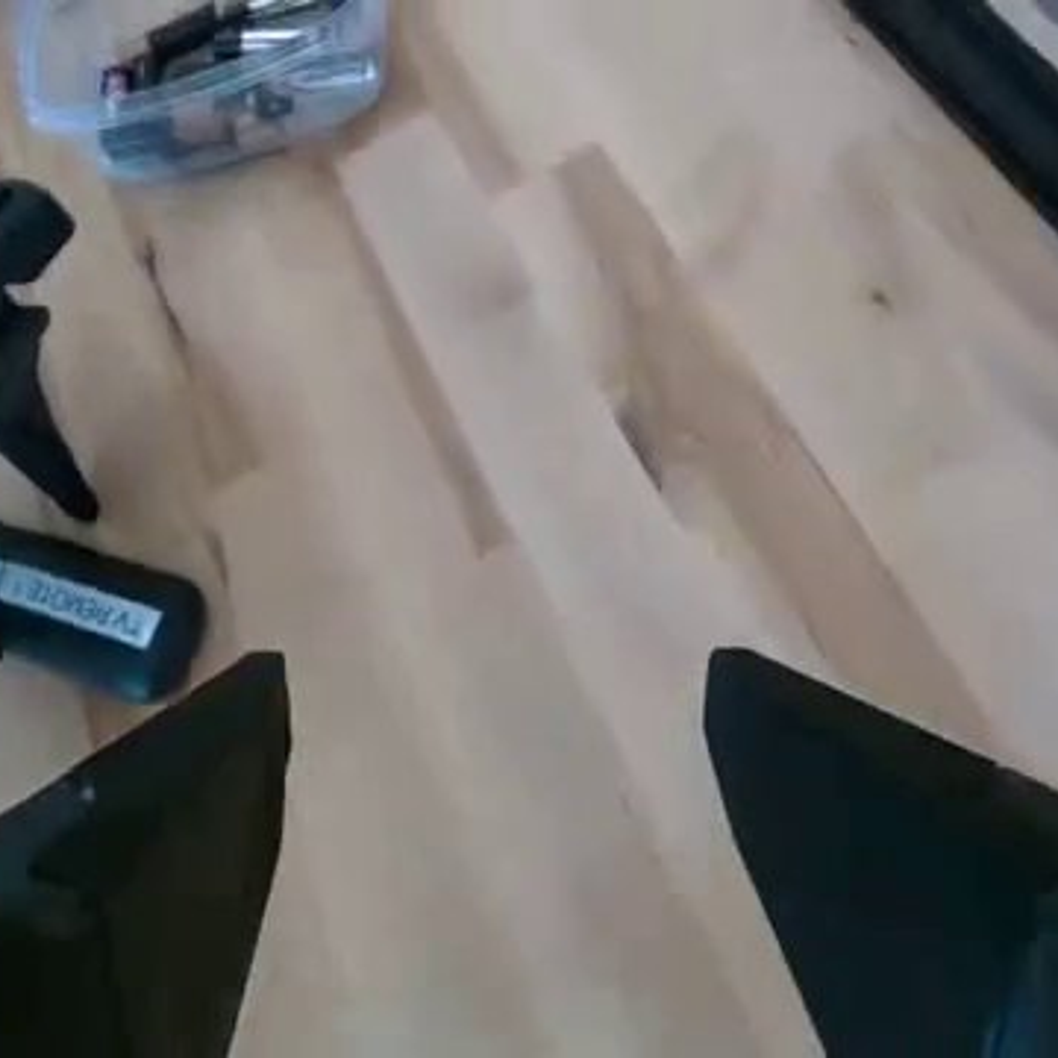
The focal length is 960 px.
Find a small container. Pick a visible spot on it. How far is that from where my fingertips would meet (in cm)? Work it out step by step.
Where the fingertips would meet: at (511, 694), depth ≈ 10.9 cm
Small container: at (180, 83), depth ≈ 36.4 cm
Ahead = object depth - fingertip depth = 36.4 - 10.9 = 25.5 cm
Right of the fingertips ≈ -10.1 cm
Down from the fingertips ≈ -18.9 cm
Total distance = sqrt(ahead^2 + right^2 + down^2) = sqrt(25.5^2 + (-10.1)^2 + (-18.9)^2) = 33.3 cm
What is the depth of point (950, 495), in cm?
26.2
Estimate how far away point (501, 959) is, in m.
0.253
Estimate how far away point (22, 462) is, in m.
0.316
